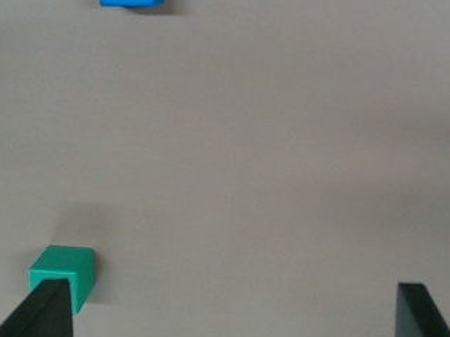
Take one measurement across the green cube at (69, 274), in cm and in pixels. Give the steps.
Physical size ≈ 6.2 cm
Endpoints: (39, 258), (91, 286)
Size in pixels = √((91 - 39)² + (286 - 258)²) = 59 px
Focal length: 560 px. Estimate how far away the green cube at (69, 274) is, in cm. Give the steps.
Depth = focal length · physical size / size in pixels = 560 · 6.2 / 59 = 58.8 cm
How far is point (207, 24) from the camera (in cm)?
54.0
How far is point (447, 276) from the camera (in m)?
0.602
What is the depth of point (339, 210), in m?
0.584
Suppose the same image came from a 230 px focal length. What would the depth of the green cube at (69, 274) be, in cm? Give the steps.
Depth = focal length · physical size / size in pixels = 230 · 6.2 / 59 = 24.2 cm
